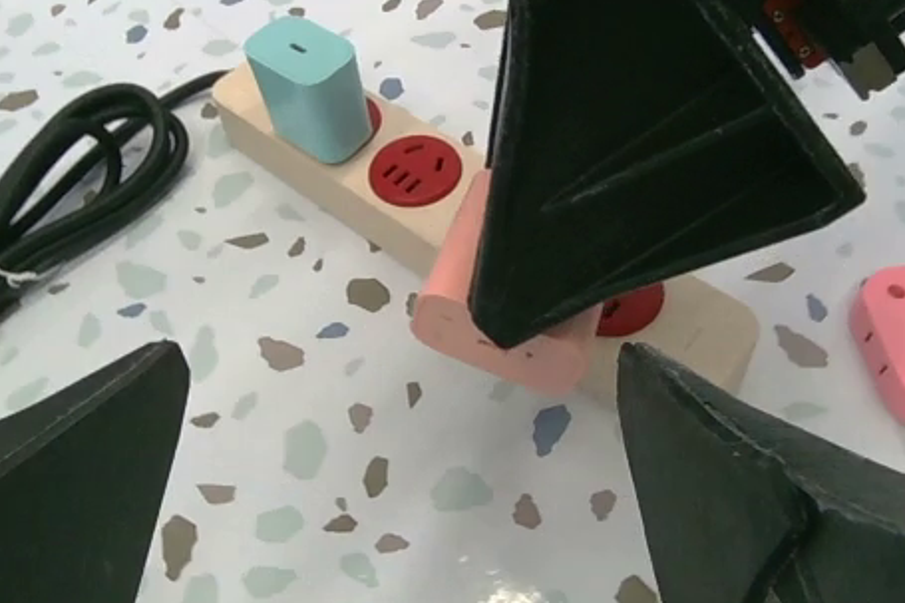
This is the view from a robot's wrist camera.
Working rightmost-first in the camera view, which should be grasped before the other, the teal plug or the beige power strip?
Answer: the beige power strip
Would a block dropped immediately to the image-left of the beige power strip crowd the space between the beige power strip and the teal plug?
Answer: yes
